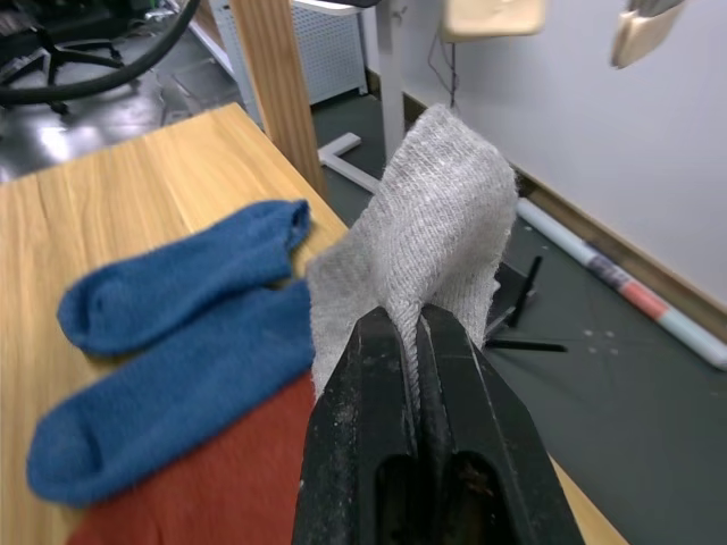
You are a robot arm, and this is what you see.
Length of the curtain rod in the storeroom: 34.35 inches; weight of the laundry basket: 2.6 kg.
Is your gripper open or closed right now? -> It is closed on the grey fabric pinched between its jaws.
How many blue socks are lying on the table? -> Two blue socks.
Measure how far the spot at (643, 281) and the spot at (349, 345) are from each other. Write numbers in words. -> Forty-four inches
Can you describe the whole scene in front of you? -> My black gripper is holding a light grey knitted sock near the edge of a wooden table. Two blue socks and a reddish-brown piece of fabric lie on the table. Beyond it are a dark floor, a pale wall with a long tube lying along its base, and the wheeled base of a chair in the background.
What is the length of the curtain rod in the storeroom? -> The curtain rod in the storeroom is 34.35 inches long.
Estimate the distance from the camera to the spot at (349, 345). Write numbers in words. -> Three inches
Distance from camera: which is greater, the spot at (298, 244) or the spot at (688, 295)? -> The spot at (688, 295)
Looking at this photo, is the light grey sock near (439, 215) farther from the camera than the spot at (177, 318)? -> Nope
